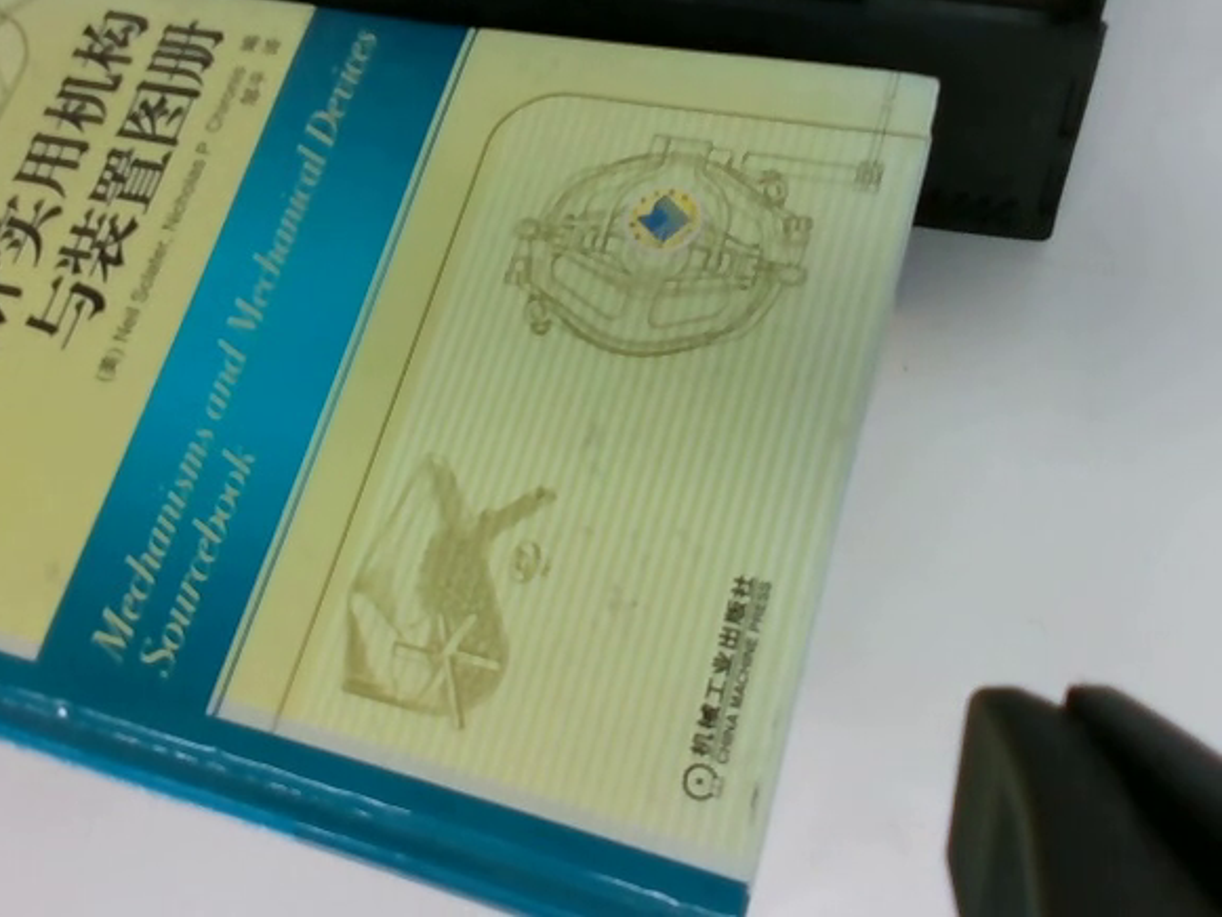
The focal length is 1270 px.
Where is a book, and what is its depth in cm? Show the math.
Pixel: (373, 390)
Endpoints: (319, 841), (416, 25)
Apparent size = sqrt((416 - 319)**2 + (841 - 25)**2) = 822 px
Physical size ~ 19.1 cm
Depth = focal length * physical size / apparent size = 1270 * 19.1 / 822 = 29.5 cm
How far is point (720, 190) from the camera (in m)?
0.280
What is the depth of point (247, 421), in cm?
28.2
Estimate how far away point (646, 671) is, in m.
0.245
